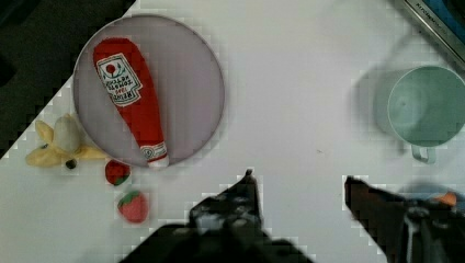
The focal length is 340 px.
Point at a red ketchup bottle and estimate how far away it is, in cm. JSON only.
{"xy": [122, 68], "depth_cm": 47.2}
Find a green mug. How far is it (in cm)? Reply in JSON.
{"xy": [420, 95], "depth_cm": 56.1}
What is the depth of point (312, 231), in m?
0.572
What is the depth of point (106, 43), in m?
0.477
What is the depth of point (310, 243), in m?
0.573
